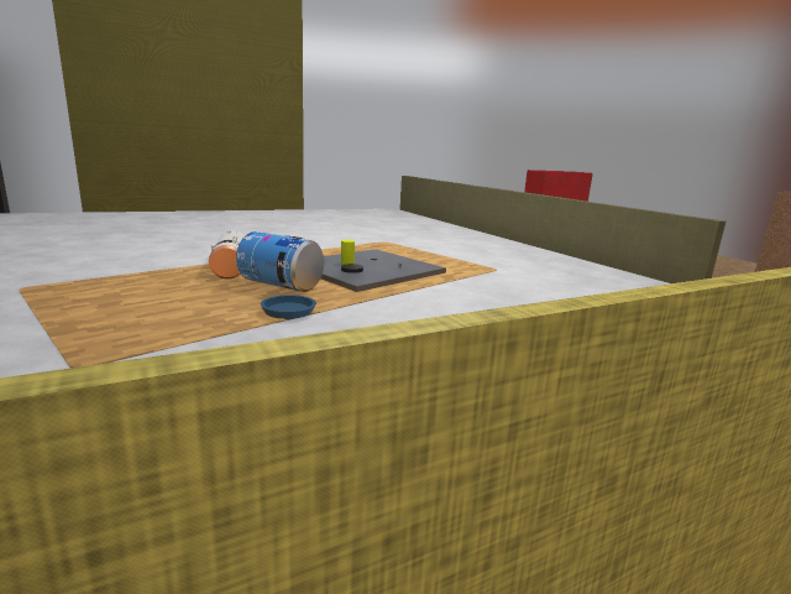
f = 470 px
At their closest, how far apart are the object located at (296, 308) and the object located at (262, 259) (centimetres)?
2.8
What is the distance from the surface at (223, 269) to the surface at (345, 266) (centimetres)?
18.7
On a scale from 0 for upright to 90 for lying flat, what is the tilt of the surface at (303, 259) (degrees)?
1
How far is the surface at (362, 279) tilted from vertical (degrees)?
87
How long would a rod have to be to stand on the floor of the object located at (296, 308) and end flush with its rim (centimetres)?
0.8
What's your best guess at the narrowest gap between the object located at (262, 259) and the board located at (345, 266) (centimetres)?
2.6
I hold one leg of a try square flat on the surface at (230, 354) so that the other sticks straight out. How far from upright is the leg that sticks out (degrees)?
0
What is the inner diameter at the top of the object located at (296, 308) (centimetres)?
6.0
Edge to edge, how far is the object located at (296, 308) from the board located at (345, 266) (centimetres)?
9.0
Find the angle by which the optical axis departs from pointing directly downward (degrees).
73
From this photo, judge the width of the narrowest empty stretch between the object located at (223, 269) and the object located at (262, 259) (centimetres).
0.9
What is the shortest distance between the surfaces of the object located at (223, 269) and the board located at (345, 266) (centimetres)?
6.6
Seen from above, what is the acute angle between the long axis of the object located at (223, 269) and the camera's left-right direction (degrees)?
76
